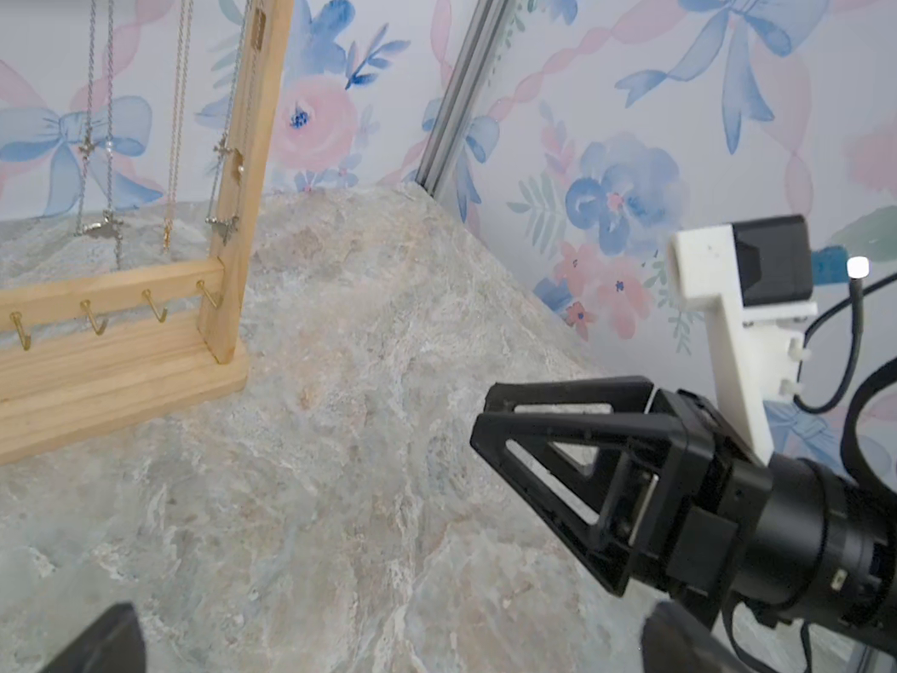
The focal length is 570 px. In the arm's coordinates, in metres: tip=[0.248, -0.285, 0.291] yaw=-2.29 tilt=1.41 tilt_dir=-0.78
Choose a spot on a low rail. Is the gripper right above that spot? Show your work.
Low rail: pixel (50, 307)
Spot straight below the gripper: below the picture
Offset right in the picture ≈ -0.173 m
Offset up in the picture ≈ 0.248 m
Picture right, in the arm's axes = (cos(yaw), sin(yaw)) = (cos(-2.29), sin(-2.29)) = (-0.659, -0.752)
Picture up, in the arm's axes = (-sin(yaw), cos(yaw)) = (0.752, -0.659)
Move = offset right × picture right + offset up × picture up = -0.173 × (-0.659, -0.752) + 0.248 × (0.752, -0.659) = (0.301, -0.033) m
Target = tip + move = (0.248, -0.285) + (0.301, -0.033) = (0.549, -0.318) m
Length of the move = √(0.301² + (-0.033)²) = 0.303 m
Lined up (within 0.02 m)? 0.303 ≥ 0.02, so no
